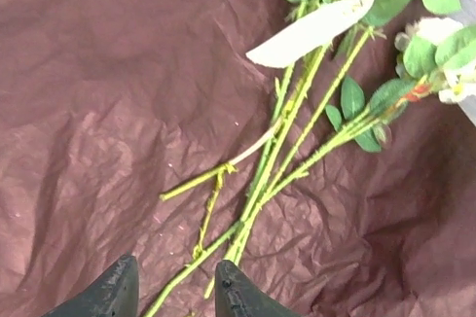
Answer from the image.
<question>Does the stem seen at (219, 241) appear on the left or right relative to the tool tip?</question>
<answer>right</answer>
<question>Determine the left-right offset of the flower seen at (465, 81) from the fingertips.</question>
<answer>right 293 millimeters</answer>
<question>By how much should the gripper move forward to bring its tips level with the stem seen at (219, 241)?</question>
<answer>~131 millimeters</answer>
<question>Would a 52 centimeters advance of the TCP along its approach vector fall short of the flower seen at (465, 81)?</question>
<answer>no</answer>
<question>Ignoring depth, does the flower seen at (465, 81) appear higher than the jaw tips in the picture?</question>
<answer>yes</answer>
